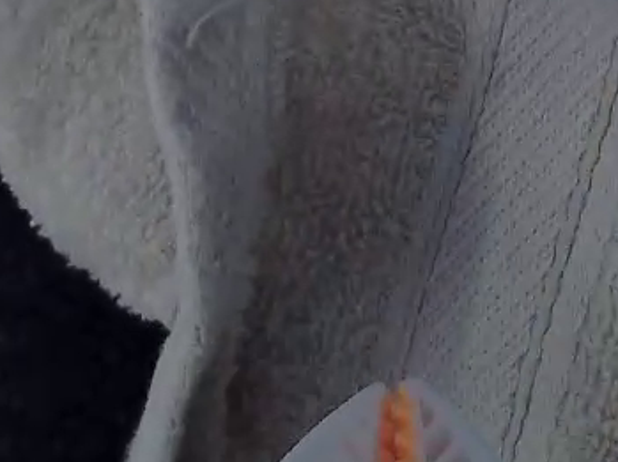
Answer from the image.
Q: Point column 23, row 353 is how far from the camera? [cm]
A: 24.4 centimetres
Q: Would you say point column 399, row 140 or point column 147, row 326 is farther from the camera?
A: point column 147, row 326
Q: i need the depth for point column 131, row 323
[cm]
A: 22.4 centimetres
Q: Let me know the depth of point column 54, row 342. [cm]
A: 23.8 centimetres
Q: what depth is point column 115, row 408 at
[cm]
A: 22.0 centimetres
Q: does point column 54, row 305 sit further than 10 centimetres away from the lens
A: yep
